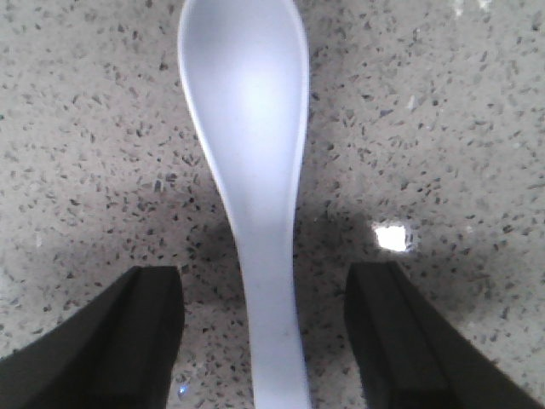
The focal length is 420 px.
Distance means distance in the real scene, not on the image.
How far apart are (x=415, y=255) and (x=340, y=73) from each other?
0.065m

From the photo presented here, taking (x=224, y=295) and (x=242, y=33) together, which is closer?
(x=242, y=33)

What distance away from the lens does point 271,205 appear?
4.98 inches

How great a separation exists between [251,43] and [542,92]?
0.095 meters

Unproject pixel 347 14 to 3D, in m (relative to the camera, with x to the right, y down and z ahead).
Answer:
(0.028, -0.056, 0.137)

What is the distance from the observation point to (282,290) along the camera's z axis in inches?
5.04

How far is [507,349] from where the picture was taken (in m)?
0.141

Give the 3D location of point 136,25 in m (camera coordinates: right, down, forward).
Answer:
(-0.042, -0.054, 0.140)

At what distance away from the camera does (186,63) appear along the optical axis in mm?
124

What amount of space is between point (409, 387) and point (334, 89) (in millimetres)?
94

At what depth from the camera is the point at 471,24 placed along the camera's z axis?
5.34 inches

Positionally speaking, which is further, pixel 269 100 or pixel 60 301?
pixel 60 301

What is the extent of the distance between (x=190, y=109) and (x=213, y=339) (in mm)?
78

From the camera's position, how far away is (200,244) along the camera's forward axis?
5.62 inches

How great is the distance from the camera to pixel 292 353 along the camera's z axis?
130mm

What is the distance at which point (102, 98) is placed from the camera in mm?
142

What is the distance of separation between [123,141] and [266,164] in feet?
0.169

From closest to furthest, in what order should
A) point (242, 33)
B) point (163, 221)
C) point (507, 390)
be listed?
point (507, 390)
point (242, 33)
point (163, 221)

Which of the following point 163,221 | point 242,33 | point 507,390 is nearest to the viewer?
point 507,390

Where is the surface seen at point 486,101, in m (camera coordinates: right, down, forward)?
(0.072, -0.028, 0.137)

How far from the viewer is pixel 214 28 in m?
0.122

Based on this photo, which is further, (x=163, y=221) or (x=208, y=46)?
(x=163, y=221)

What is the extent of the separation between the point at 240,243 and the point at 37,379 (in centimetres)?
7.1
